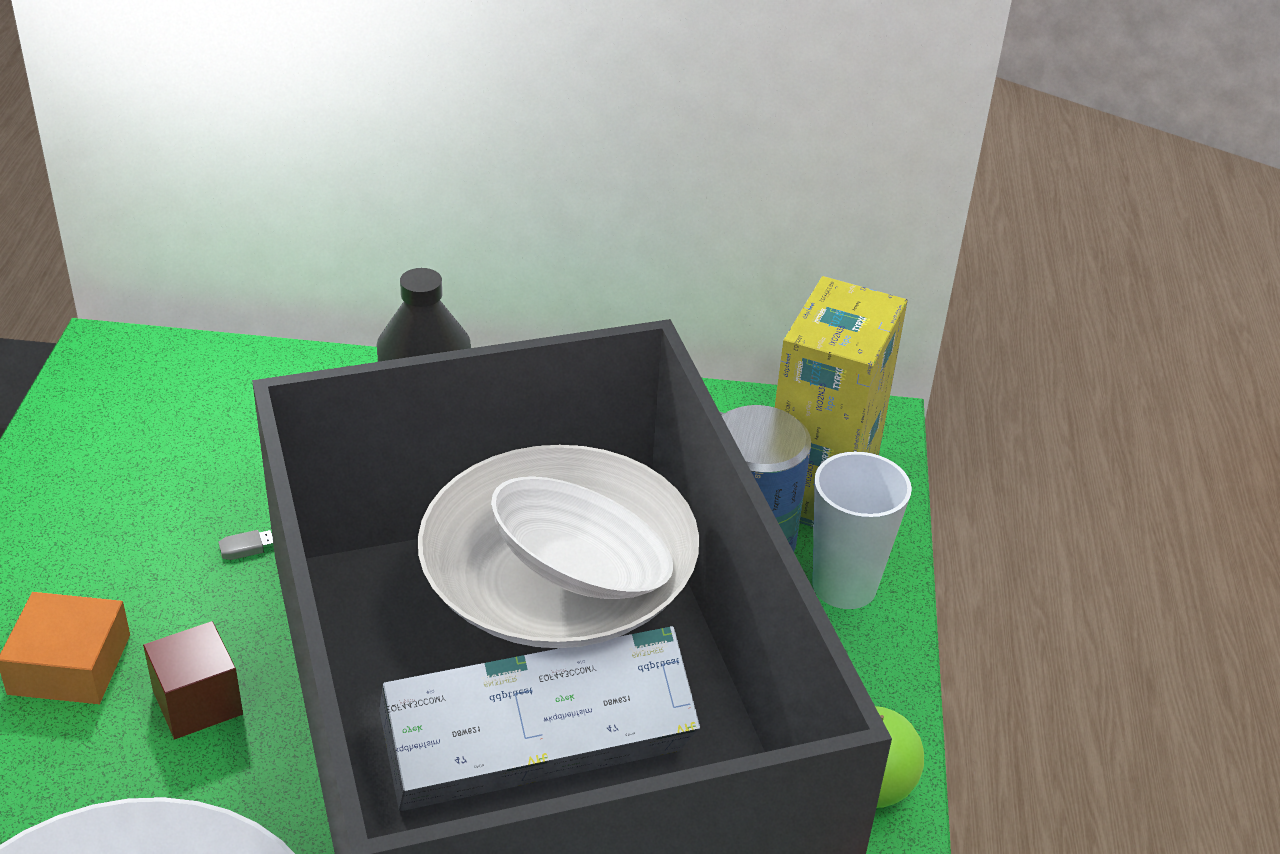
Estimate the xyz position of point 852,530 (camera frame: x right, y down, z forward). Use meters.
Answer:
(0.149, 0.073, 1.179)

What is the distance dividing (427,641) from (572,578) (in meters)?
0.183

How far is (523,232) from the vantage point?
140.4cm

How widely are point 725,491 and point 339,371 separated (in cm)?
27.8

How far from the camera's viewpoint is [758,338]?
145.3 centimetres

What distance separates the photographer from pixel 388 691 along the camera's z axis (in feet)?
3.424

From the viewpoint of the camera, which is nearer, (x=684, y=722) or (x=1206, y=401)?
(x=684, y=722)

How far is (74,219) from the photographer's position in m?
1.438

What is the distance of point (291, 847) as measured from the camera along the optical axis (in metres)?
1.059

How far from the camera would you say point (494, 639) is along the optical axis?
119.7 cm

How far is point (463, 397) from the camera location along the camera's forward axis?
1.196 meters

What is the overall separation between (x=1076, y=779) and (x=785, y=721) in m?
1.340

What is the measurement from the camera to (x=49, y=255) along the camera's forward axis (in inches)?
122.14

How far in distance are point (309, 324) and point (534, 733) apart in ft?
1.867

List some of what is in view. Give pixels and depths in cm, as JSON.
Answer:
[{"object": "bowl", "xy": [511, 588], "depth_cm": 113.7}]

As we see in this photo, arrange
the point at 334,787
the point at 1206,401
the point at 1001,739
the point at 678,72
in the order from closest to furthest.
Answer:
1. the point at 334,787
2. the point at 678,72
3. the point at 1001,739
4. the point at 1206,401

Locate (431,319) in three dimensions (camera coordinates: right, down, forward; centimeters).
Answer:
(-15.0, -7.7, 121.0)

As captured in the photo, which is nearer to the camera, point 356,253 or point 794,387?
point 794,387
